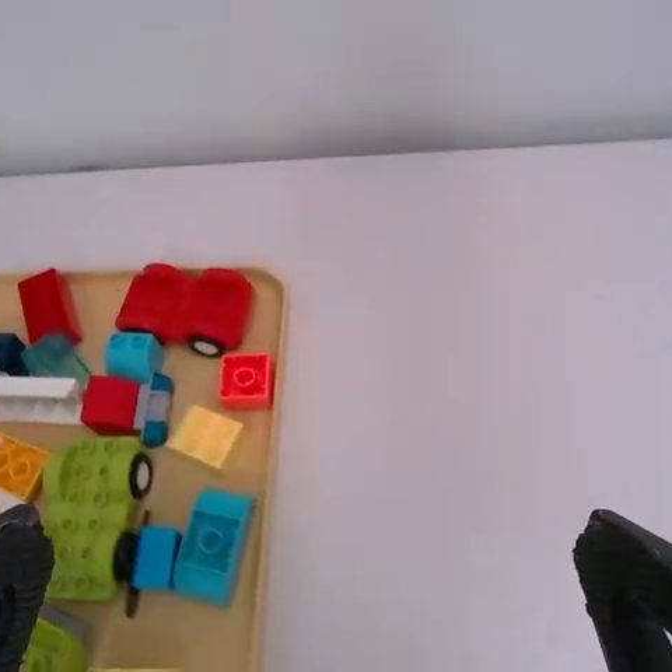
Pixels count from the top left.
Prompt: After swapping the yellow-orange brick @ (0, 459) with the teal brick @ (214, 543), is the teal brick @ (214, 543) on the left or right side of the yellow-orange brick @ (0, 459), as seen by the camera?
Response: left

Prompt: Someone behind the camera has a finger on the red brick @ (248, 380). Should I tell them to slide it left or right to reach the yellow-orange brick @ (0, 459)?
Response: left

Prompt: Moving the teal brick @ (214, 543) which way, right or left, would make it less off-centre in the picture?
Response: right

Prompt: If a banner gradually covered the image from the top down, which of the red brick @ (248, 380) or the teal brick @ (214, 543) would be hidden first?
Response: the red brick

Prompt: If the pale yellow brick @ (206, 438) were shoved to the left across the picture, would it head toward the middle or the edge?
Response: the edge

